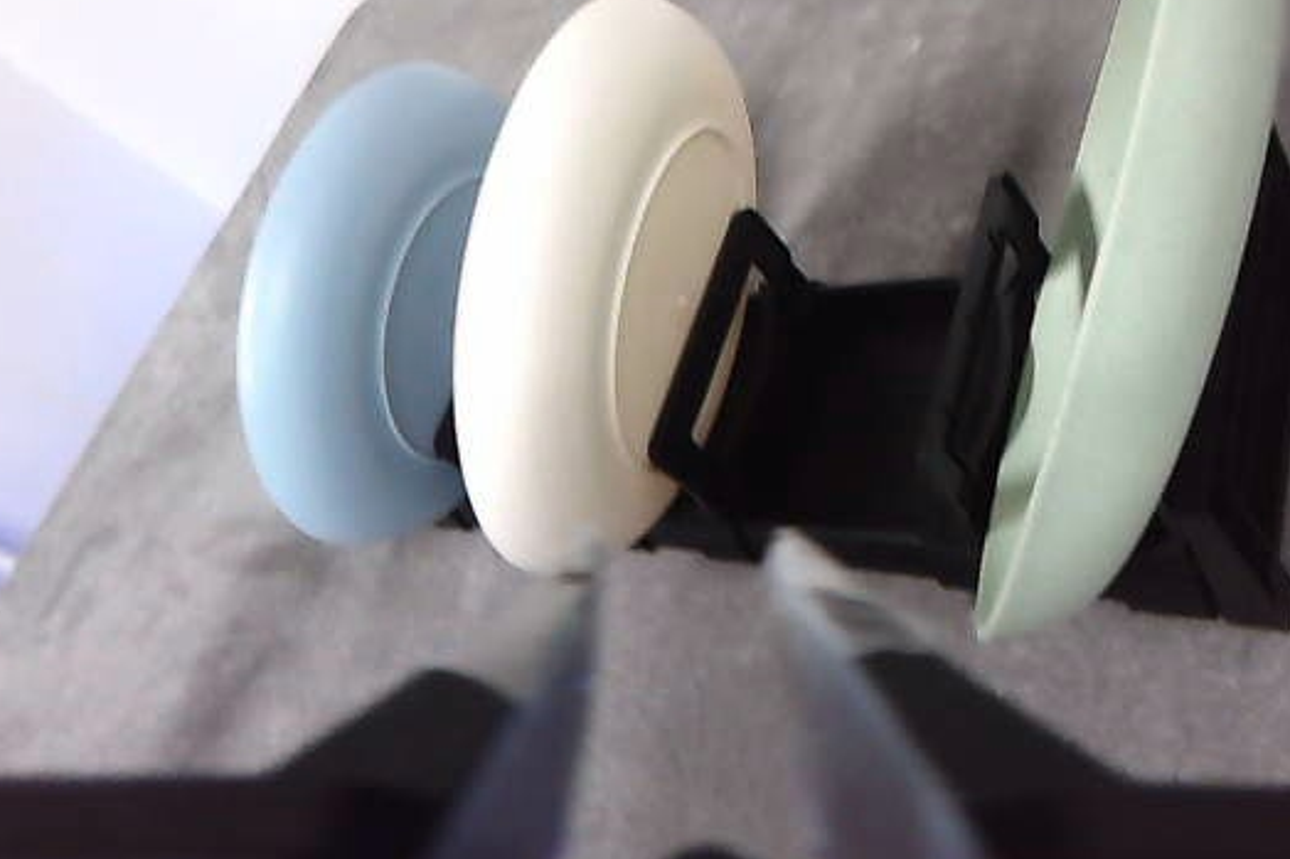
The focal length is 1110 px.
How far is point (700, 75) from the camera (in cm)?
35.7
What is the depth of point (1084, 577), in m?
0.224
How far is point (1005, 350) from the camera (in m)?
0.362
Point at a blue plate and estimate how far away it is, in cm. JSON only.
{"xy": [355, 267], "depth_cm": 38.3}
